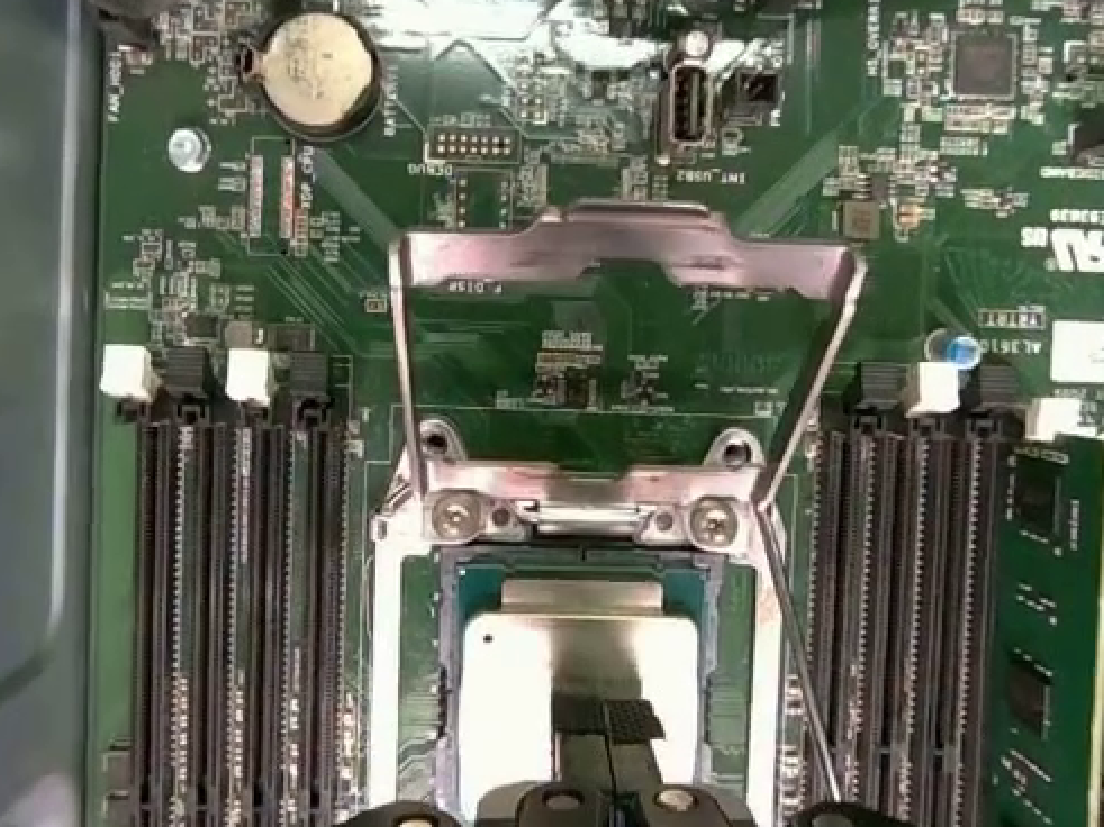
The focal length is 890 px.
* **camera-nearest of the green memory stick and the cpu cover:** cpu cover
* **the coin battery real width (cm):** 2.2
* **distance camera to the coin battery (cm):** 15.6
